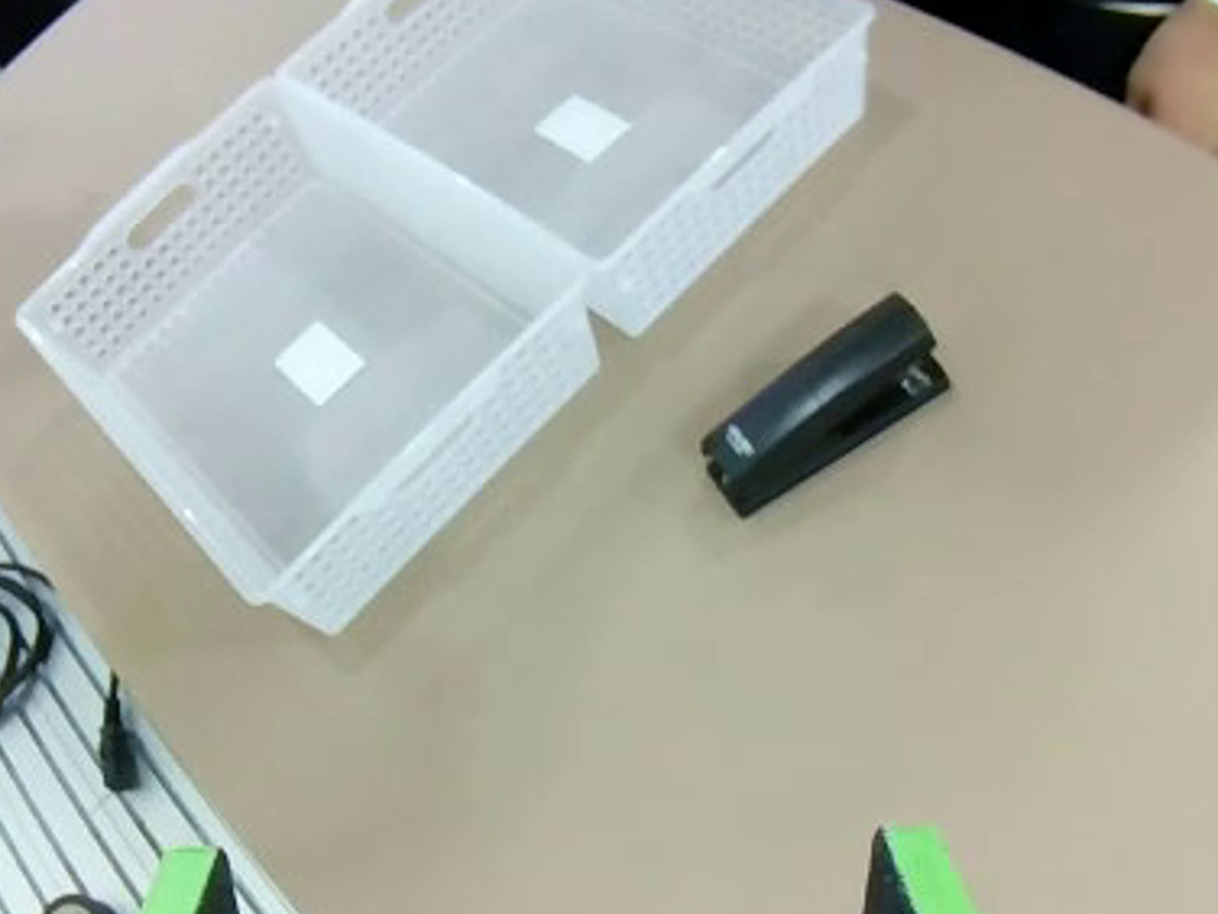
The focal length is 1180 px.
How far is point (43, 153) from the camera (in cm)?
84.3
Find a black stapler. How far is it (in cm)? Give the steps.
Location: (869, 377)
Opposite edges: (709, 475), (930, 334)
Span in pixels = sqrt((930 - 709)^2 + (475 - 334)^2) = 262 px
Actual span: about 11.6 cm
Depth = focal length * actual span / span in pixels = 1180 * 11.6 / 262 = 52.2 cm
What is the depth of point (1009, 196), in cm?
56.1
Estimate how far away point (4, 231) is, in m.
0.813
